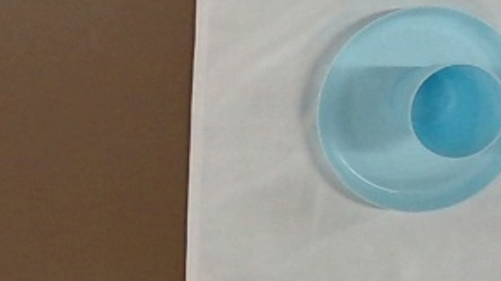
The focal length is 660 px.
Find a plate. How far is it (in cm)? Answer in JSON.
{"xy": [367, 147], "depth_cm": 60.4}
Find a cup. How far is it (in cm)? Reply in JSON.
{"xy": [459, 109], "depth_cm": 57.2}
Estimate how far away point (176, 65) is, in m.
0.604
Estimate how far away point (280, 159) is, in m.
0.616
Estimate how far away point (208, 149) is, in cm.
61.8
